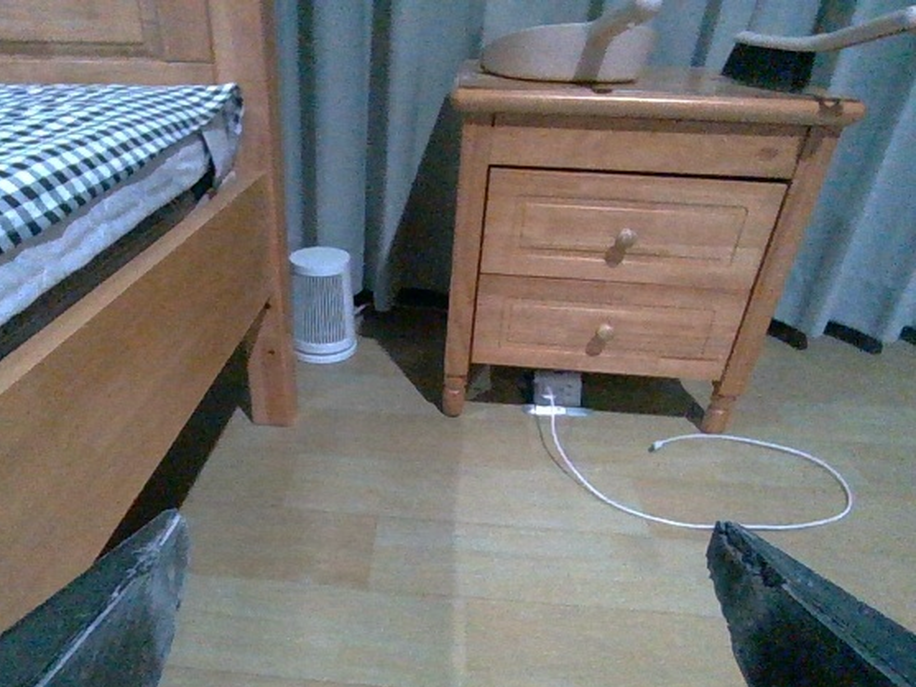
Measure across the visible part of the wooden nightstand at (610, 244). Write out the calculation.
Actual size ≈ 44.4 cm
Edges: (455, 235), (793, 256)
Apparent size = √((793 - 455)² + (256 - 235)²) = 339 px
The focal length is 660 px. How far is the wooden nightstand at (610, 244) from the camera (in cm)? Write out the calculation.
Distance = focal length · actual size / apparent size = 660 · 44.4 / 339 = 86.4 cm
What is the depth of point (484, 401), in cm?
110.3
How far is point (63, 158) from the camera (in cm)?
43.1
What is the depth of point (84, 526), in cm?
41.4
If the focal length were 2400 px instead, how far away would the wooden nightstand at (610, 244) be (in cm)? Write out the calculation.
Distance = focal length · actual size / apparent size = 2400 · 44.4 / 339 = 314.3 cm
